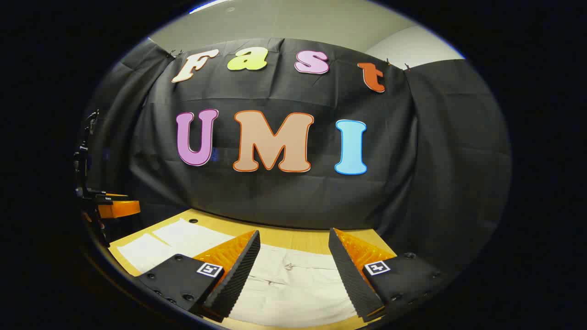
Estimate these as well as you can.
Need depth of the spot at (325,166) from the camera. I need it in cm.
59.9 cm

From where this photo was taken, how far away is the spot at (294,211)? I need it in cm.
61.8 cm

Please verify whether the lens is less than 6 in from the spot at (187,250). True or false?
False

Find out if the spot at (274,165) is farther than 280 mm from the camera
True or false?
True

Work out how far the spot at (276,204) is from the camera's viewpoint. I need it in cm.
61.8 cm

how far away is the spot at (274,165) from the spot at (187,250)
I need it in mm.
520 mm

